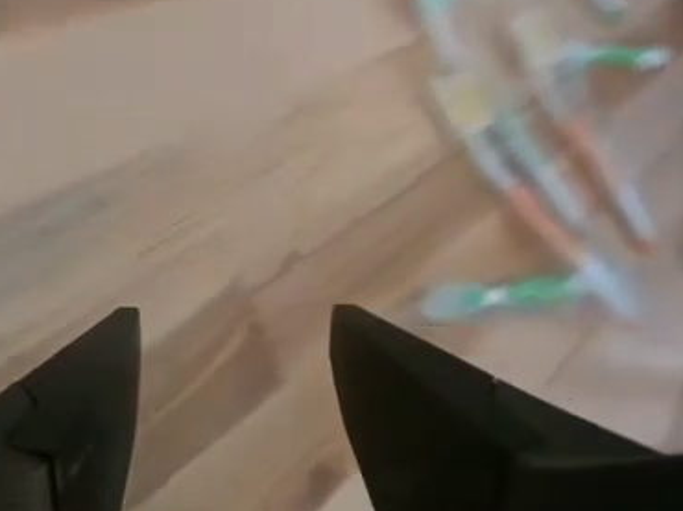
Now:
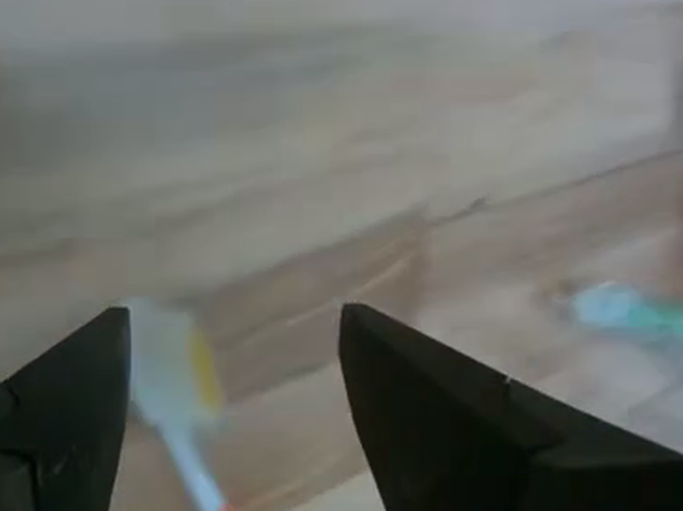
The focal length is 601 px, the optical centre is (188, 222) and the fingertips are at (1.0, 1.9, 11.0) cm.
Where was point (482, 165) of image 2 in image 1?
[280, 225]
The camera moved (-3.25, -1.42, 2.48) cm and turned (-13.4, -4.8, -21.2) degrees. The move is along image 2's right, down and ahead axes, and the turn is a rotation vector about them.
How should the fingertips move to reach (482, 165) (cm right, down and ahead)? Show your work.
In image 1: (280, 225)
Lens distortion: small
Without the rotation = (280, 225) rotated by (13.4, 4.8, 21.2) degrees = (352, 128)
Disparity in x = 352 - 482 = -130 px
Pixels from centre = 352 - 188 = 164 px
Depth = (focal length * move right - pixels from centre * move ahead) / disparity = (601 * (-3.25) - 164 * 2.48) / (-130) = (-1953.25 - 406.72) / (-130) = -2359.97 / (-130) = 18.2 cm
Right of the camera = (x - centre x) * depth / focal length = (482 - 188) * 18.2 / 601 = 8.9 cm
Down from the camera = (y - centre y) * depth / focal length = (165 - 222) * 18.2 / 601 = -1.7 cm
From the fingertips = (right, down, depth) - fingertips = (8.9, -1.7, 18.2) - (1.0, 1.9, 11.0) = (7.9, -3.6, 7.2) cm
Between the fingers? no
